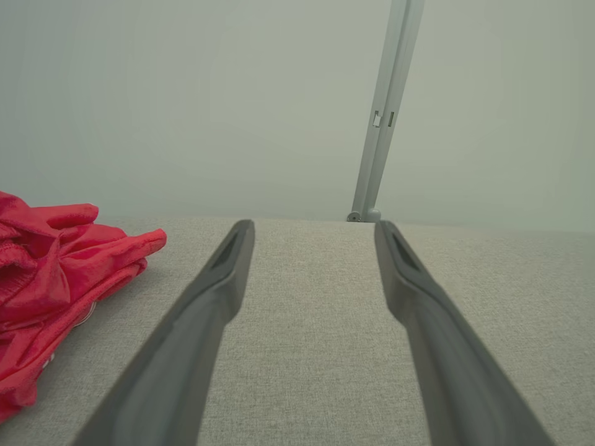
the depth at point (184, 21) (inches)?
22.3 inches

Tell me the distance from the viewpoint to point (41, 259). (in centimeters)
22.0 centimeters

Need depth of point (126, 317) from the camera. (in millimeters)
281 millimeters

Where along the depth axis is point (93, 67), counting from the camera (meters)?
0.590 meters

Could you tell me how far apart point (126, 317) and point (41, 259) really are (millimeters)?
91 millimeters

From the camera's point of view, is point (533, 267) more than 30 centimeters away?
Yes

